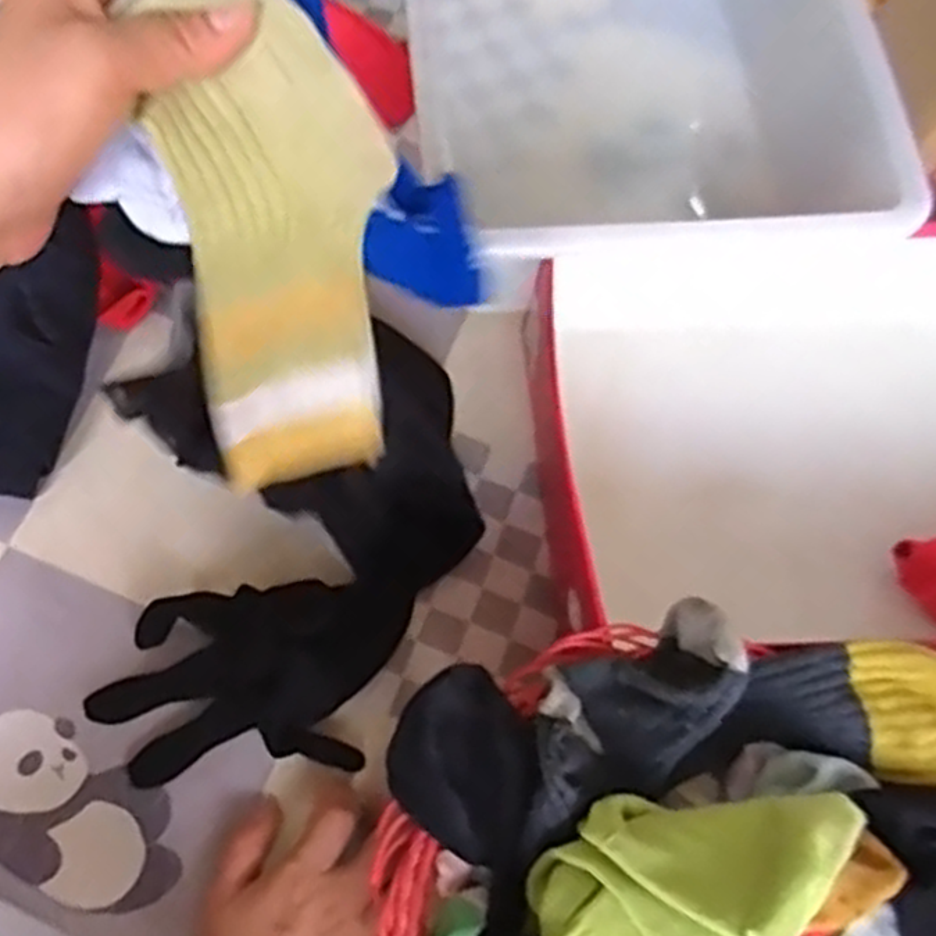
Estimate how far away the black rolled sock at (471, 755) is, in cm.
44.2
